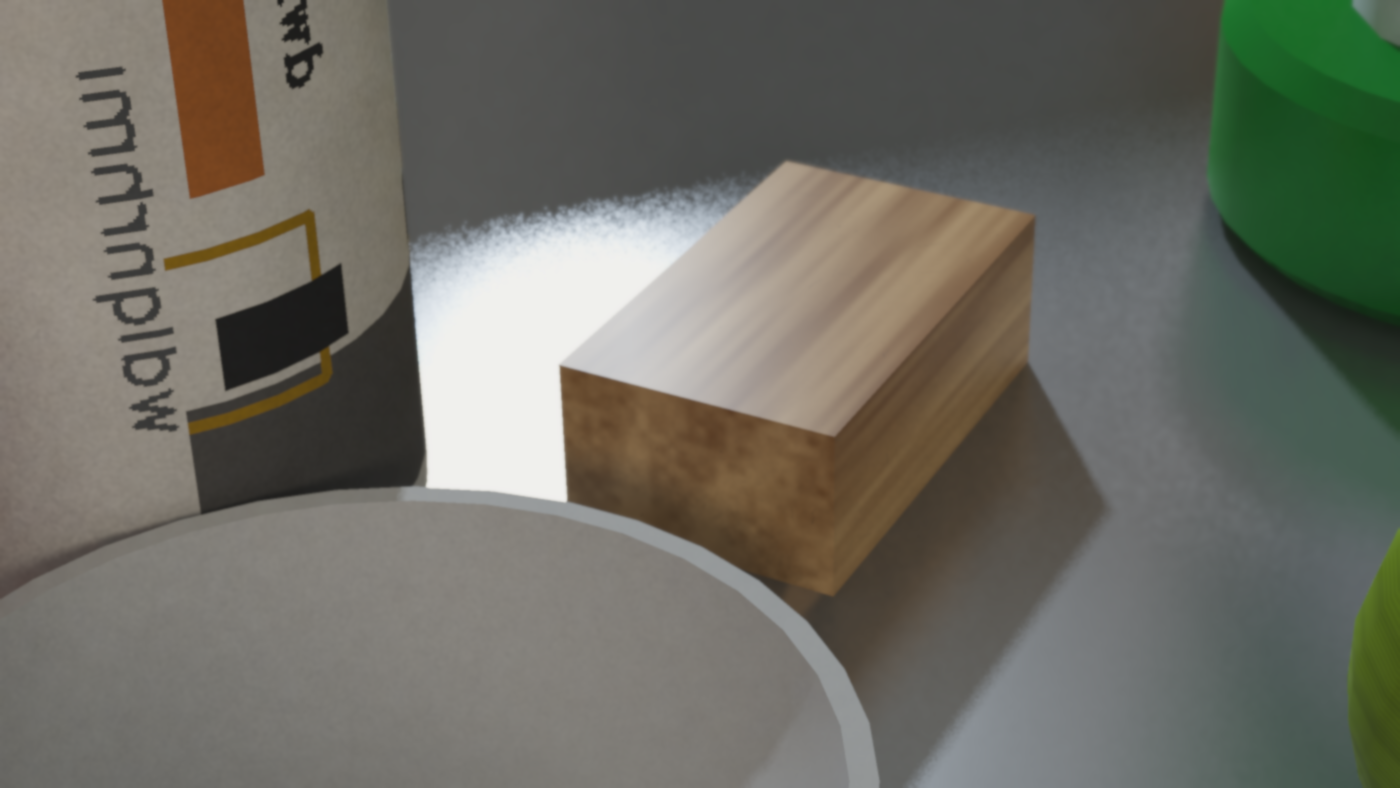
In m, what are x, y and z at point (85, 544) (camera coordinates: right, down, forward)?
(-0.072, 0.018, 0.302)

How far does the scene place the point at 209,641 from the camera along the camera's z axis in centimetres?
29.7

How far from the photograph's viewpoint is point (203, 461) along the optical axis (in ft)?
0.984

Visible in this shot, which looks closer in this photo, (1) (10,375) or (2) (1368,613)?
(2) (1368,613)

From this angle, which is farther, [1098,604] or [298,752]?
[1098,604]

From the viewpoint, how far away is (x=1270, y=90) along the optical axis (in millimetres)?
379

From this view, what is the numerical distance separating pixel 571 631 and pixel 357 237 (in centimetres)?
5.3

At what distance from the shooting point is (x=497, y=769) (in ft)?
0.952

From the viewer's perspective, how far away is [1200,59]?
0.463 metres

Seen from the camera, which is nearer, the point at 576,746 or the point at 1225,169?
the point at 576,746

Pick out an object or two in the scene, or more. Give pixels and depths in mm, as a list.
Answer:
- block (800,371): 325 mm

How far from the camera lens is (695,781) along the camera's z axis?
0.920ft

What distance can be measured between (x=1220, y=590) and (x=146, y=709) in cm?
13.3

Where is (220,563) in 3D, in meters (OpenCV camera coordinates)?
(-0.056, 0.020, 0.299)

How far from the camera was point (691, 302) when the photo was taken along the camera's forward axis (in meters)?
0.341

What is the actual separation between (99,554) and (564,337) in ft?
0.340

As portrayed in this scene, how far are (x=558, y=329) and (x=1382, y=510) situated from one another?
123mm

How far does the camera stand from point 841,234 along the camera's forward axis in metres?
0.357
